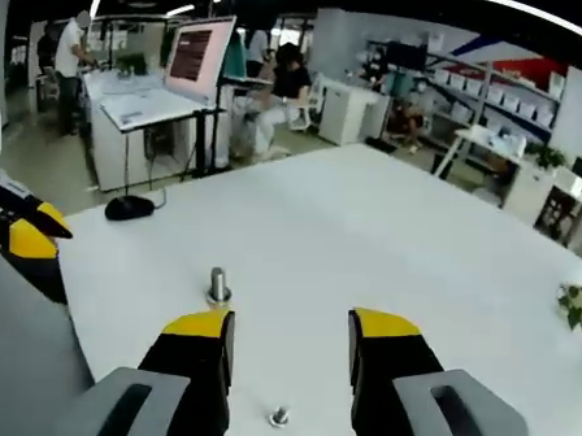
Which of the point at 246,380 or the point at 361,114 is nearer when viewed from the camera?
the point at 246,380

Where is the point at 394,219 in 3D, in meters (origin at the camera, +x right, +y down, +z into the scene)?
(0.263, 0.009, 0.666)

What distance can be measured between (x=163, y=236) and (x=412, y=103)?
4.680 m

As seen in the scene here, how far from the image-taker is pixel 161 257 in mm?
439

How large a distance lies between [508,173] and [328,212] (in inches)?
146.11

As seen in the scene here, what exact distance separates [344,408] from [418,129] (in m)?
4.651

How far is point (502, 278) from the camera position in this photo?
508mm

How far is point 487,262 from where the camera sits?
1.824 ft

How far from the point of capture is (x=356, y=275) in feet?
1.581

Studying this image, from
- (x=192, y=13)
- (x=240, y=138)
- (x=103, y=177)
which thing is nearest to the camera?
(x=103, y=177)

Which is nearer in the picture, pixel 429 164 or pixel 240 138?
pixel 240 138

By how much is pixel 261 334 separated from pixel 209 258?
0.172m

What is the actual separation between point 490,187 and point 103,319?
155.61 inches

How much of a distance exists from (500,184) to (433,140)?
174.1 centimetres

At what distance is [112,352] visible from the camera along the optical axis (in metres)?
0.272

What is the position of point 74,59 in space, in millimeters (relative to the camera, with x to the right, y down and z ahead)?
(-2642, -1852, 2116)

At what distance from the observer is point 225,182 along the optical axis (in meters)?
0.697

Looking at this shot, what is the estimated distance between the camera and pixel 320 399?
0.284 meters

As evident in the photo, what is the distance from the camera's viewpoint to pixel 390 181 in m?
0.880

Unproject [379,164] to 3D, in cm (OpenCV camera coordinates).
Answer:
(34.4, -20.2, 100.3)

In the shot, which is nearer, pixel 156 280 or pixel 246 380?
pixel 246 380

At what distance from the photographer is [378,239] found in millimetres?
588

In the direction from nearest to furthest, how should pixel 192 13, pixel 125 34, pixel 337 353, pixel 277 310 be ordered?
pixel 337 353 → pixel 277 310 → pixel 125 34 → pixel 192 13
